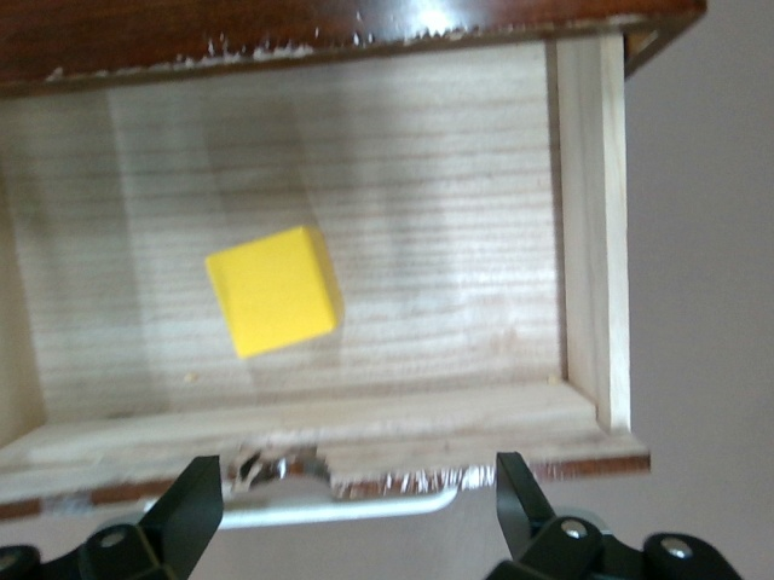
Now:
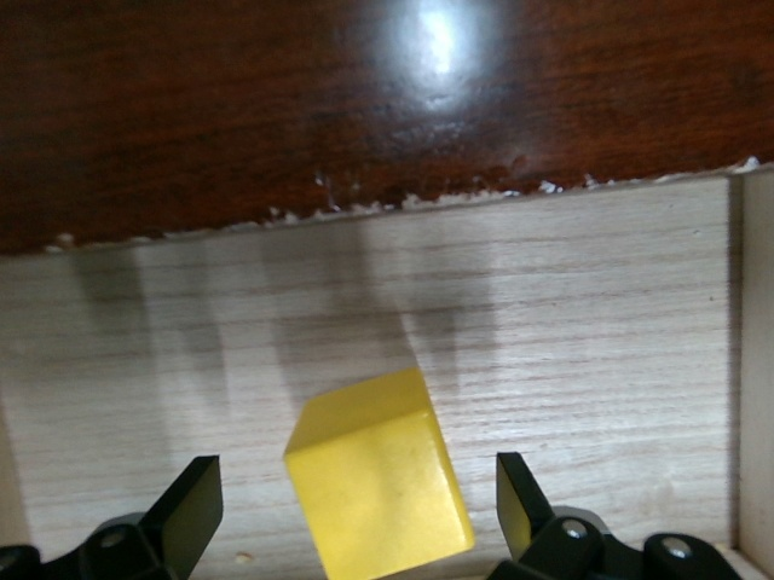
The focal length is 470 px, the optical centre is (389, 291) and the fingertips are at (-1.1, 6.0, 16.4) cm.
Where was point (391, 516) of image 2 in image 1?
[280, 301]
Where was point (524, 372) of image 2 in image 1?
[398, 236]
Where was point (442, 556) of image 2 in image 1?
[314, 333]
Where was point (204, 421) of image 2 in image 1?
[163, 268]
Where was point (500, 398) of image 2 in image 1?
[381, 256]
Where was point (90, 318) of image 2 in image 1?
[81, 189]
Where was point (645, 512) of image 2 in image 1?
[495, 351]
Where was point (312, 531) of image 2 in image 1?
[224, 312]
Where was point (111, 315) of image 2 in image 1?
[96, 187]
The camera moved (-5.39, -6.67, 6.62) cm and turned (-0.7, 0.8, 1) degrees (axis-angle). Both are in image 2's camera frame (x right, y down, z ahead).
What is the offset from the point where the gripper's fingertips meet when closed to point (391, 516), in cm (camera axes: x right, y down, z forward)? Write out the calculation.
Match in image 1: (280, 301)
Lens distortion: small
With the camera's turn undone = (280, 301) rotated by (0.7, -0.8, -1) degrees = (273, 297)
Shift in y = 297 - 516 = -219 px
Pixels from centre = 297 - 291 = 6 px
Depth = (focal length × move down - pixels from centre × move ahead) / shift = (470 × (-6.67) - 6 × 6.62) / (-219) = (-3134.9 - 39.72) / (-219) = -3174.62 / (-219) = 14.5 cm
Right of the camera = (x - centre x) × depth / focal length = (391 - 389) × 14.5 / 470 = 0.1 cm
Down from the camera = (y - centre y) × depth / focal length = (516 - 291) × 14.5 / 470 = 6.9 cm
Offset = (right, down, depth) - fingertips = (0.1, 6.9, 14.5) - (-1.1, 6.0, 16.4) = (1.2, 0.9, -1.9) cm
Is that point where the fingertips would close? yes
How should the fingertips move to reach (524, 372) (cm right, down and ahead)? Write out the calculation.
Match in image 1: (398, 236)
Lens distortion: small
With the camera's turn undone = (398, 236) rotated by (0.7, -0.8, -1) degrees = (390, 230)
Shift in y = 230 - 372 = -142 px
Pixels from centre = 230 - 291 = -61 px
Depth = (focal length × move down - pixels from centre × move ahead) / shift = (470 × (-6.67) - (-61) × 6.62) / (-142) = (-3134.9 - (-403.82)) / (-142) = -2731.08 / (-142) = 19.2 cm
Right of the camera = (x - centre x) × depth / focal length = (524 - 389) × 19.2 / 470 = 5.5 cm
Down from the camera = (y - centre y) × depth / focal length = (372 - 291) × 19.2 / 470 = 3.3 cm
Offset = (right, down, depth) - fingertips = (5.5, 3.3, 19.2) - (-1.1, 6.0, 16.4) = (6.6, -2.7, 2.8) cm
Is that point where the fingertips would close? no
